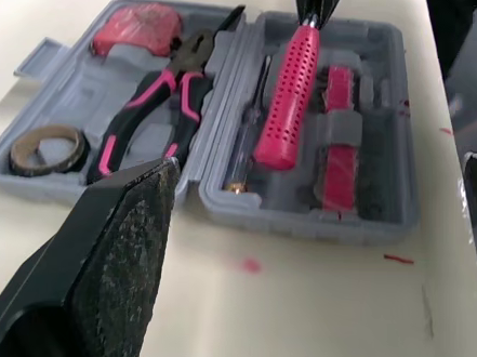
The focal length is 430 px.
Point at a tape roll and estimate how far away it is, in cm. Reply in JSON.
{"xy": [26, 144], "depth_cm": 25.1}
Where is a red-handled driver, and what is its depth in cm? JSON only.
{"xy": [278, 143], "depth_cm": 22.2}
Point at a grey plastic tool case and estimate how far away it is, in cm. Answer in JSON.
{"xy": [85, 87], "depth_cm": 29.7}
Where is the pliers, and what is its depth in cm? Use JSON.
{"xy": [182, 73], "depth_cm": 29.8}
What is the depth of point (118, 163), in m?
0.246
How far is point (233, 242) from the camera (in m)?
0.222
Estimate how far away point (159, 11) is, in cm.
34.6
